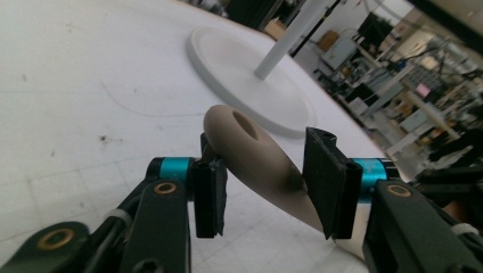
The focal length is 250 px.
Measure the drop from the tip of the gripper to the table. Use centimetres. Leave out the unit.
6.5
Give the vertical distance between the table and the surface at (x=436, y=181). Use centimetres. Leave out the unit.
7.3
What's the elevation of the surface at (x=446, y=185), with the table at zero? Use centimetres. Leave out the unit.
7.7
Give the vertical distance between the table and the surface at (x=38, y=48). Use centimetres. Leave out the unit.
0.0
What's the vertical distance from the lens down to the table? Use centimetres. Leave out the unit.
12.5
